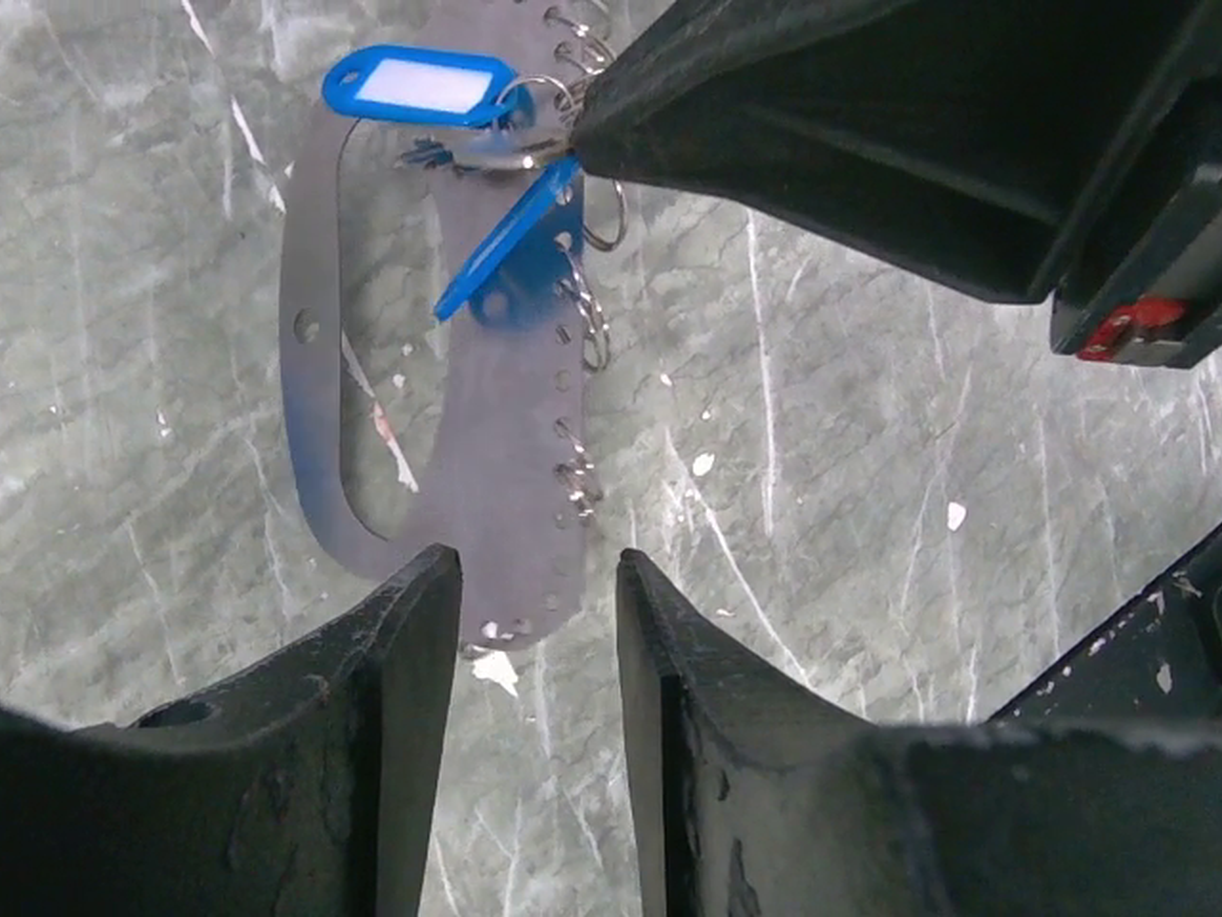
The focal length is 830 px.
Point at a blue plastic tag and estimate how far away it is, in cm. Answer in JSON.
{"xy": [400, 85], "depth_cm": 17.9}
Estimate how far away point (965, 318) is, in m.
0.301
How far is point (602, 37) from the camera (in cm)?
25.0
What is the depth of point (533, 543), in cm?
21.3
